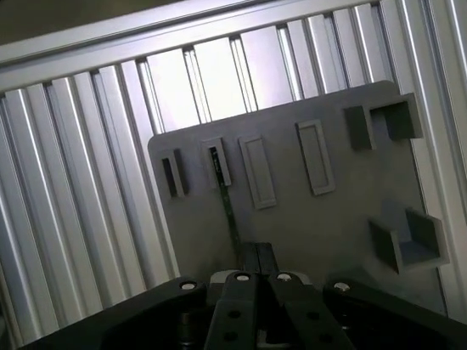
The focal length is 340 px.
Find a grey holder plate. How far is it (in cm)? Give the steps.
Position in the image: (318, 169)
Opposite edges: (174, 248), (420, 194)
Apparent size = sqrt((420 - 174)^2 + (248 - 194)^2) = 252 px
Real size ≈ 20.8 cm
Depth = focal length * real size / apparent size = 340 * 20.8 / 252 = 28.1 cm
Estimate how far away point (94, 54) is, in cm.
27.3
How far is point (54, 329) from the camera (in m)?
0.28
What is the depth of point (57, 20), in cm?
106.2
